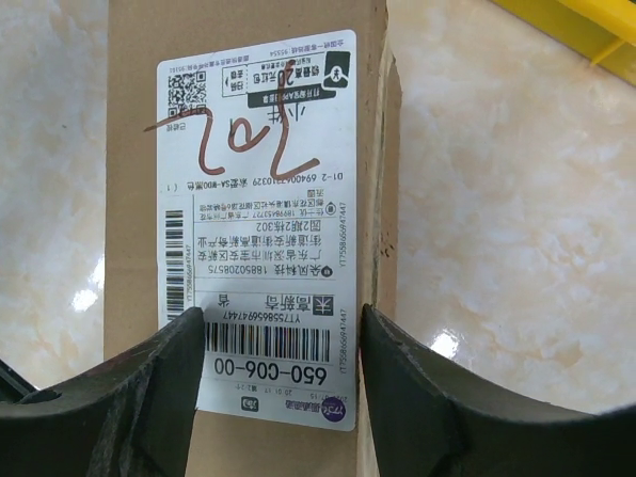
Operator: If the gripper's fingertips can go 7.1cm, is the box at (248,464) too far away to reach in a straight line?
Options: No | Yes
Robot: No
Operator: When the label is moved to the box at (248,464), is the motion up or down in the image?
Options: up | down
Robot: down
